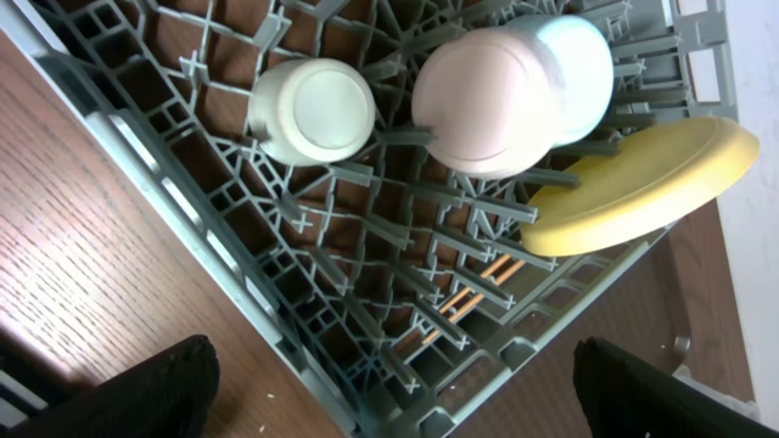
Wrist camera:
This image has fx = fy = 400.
Along the tool axis, the dish rack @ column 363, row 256 sits beyond the tool tip by 0.24 metres.
For the fingers to line up with the yellow plate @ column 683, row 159, the hand should shift 0.20 metres right.
The side of the gripper that the dish rack is on is the left.
In the pointing direction, the distance still to close between the jaws and the yellow plate is 0.19 metres.
